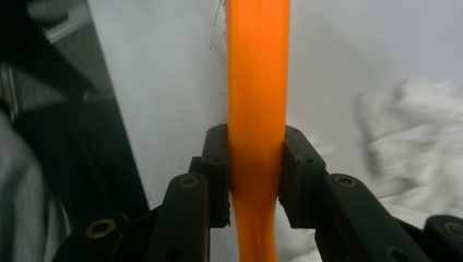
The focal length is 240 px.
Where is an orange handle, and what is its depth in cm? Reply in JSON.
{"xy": [258, 18], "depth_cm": 7.8}
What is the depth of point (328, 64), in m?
0.193
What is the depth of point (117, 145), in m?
0.294
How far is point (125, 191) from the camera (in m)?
0.286
